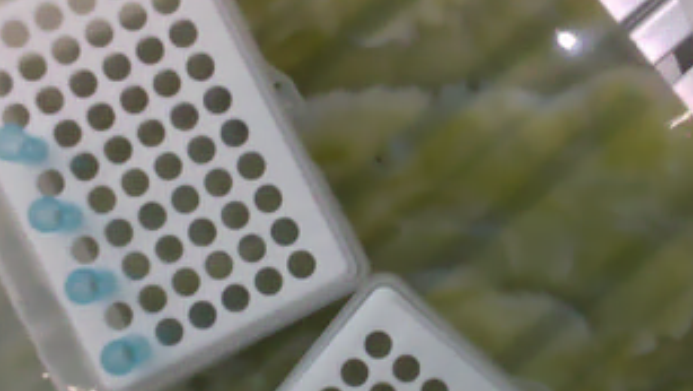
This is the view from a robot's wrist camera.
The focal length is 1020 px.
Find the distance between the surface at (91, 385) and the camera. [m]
0.292 meters from the camera.
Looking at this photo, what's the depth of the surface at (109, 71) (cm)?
29.2 centimeters from the camera.
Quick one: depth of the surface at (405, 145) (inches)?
Roughly 13.5 inches from the viewpoint.
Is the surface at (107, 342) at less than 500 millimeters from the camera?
yep
